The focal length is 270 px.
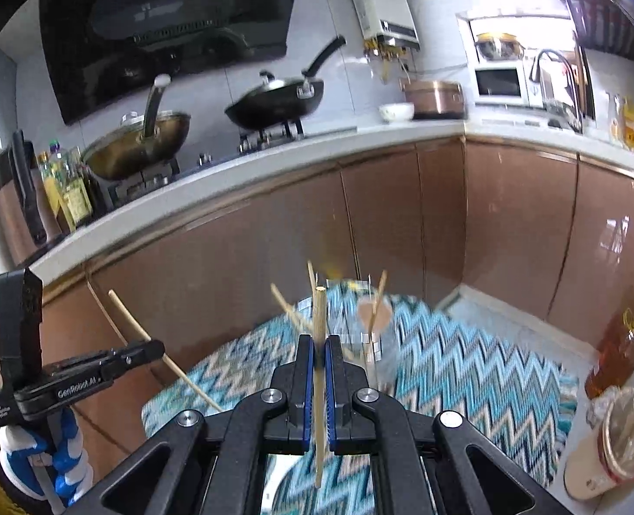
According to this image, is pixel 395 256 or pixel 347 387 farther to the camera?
pixel 395 256

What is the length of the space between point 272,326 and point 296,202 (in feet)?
0.878

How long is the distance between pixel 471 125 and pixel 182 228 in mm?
959

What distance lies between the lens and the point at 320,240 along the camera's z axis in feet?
1.996

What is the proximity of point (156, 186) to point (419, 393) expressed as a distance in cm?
67.4

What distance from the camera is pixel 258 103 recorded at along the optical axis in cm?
63.4

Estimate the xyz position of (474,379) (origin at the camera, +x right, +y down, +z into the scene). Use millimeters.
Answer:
(249, 188, 339)

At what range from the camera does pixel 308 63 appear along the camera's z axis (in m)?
0.991

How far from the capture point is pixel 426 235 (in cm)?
84.0

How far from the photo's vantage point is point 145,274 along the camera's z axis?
0.413m

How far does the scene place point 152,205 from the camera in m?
0.385

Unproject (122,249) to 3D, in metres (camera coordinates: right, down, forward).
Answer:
(-0.336, -0.019, 0.377)

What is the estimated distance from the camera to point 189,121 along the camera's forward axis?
1.951ft

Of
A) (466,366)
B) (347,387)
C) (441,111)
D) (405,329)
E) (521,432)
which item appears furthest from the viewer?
(441,111)

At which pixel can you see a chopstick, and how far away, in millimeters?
(319, 321), 120 millimeters

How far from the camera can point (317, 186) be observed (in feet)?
1.841

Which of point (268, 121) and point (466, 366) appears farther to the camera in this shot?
point (268, 121)

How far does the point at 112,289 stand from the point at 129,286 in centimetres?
3.5
